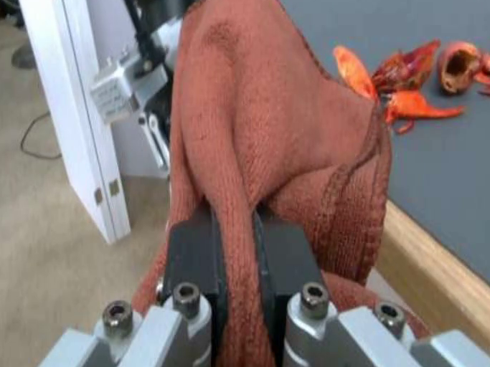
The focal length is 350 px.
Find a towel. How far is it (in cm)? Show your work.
Location: (270, 132)
Edge pixels: (170, 207), (385, 211)
Size in the image = √((385 - 170)² + (211 - 207)²) = 215 px
True size ≈ 8.0 cm
Depth = focal length × true size / size in the image = 350 × 8.0 / 215 = 13.0 cm
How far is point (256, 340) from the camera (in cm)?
9.2
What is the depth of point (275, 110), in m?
0.129
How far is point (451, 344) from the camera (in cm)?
7.2
